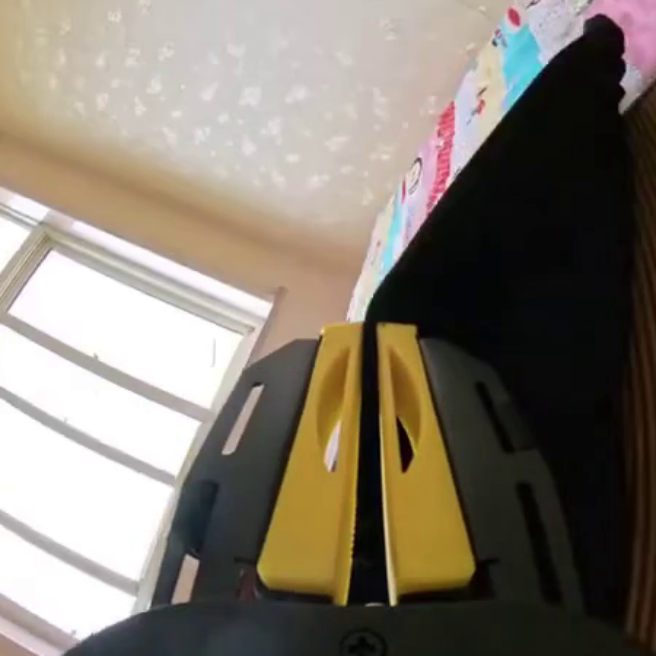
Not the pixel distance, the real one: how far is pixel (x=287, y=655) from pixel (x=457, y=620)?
2.3 centimetres
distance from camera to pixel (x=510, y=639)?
4.2 centimetres
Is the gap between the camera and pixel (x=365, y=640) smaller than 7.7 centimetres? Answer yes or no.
yes
